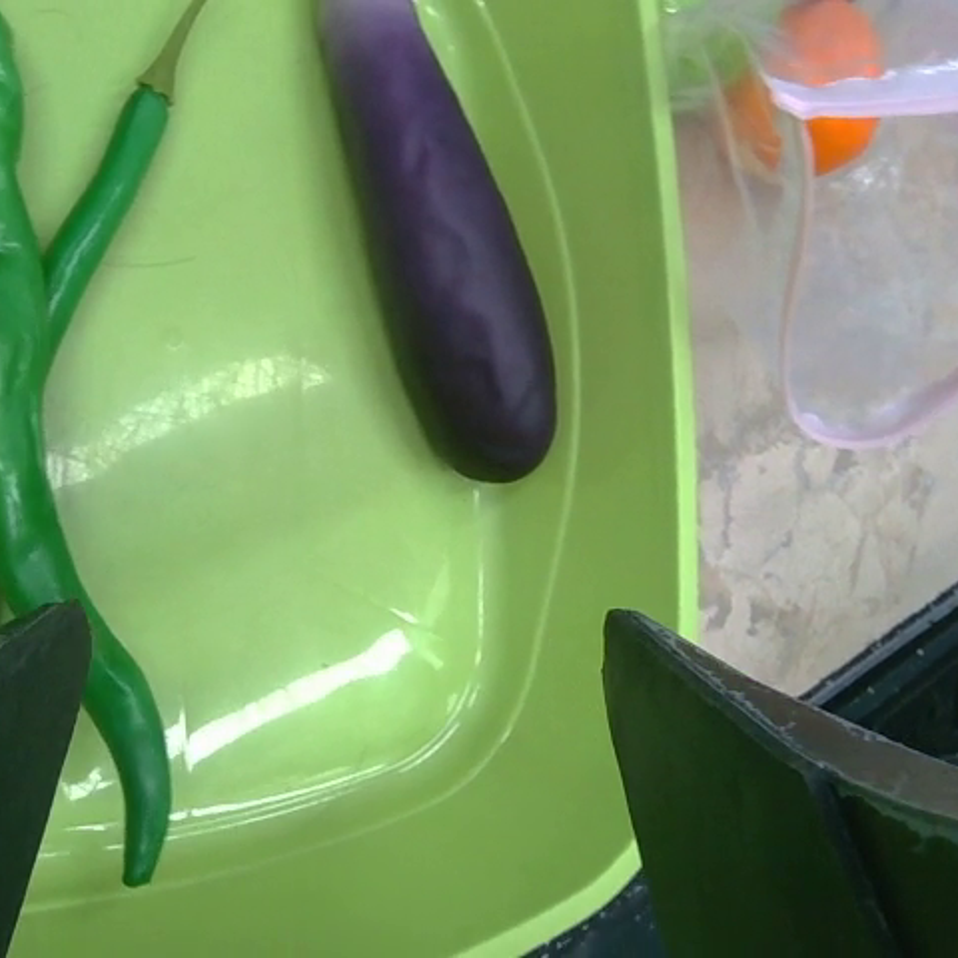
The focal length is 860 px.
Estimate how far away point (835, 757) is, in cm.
8.3
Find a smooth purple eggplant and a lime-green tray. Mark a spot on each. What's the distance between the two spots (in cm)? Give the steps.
Smooth purple eggplant: pixel (446, 260), depth ≈ 27.5 cm
Lime-green tray: pixel (326, 659), depth ≈ 29.1 cm
Gap in the image plane ≈ 13.6 cm
Depth gap = 29.1 - 27.5 = 1.6 cm
Distance = √(gap in the image plane² + depth gap²) = √(13.6² + 1.6²) = 13.7 cm
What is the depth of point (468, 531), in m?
0.32
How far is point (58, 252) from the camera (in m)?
0.25
